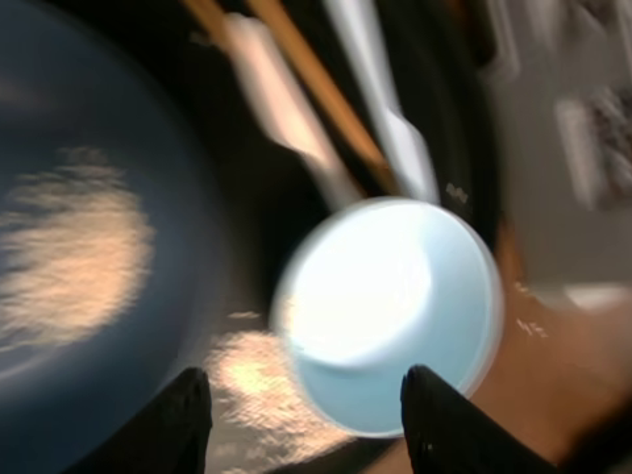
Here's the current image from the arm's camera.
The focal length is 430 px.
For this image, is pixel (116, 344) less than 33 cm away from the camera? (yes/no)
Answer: yes
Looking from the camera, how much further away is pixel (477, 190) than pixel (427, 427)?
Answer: 20.5 cm
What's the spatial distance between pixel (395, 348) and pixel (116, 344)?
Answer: 15.9 cm
